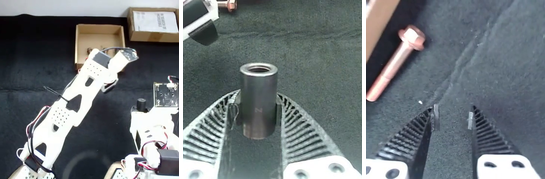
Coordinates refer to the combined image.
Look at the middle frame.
* **camera-to-smooth dark sleeve at pixel 258,90 distance:** 11.4 centimeters
* **breadth of the smooth dark sleeve at pixel 258,90:** 1.9 centimeters
* **the smooth dark sleeve at pixel 258,90 size along longest axis:** 4.2 centimeters
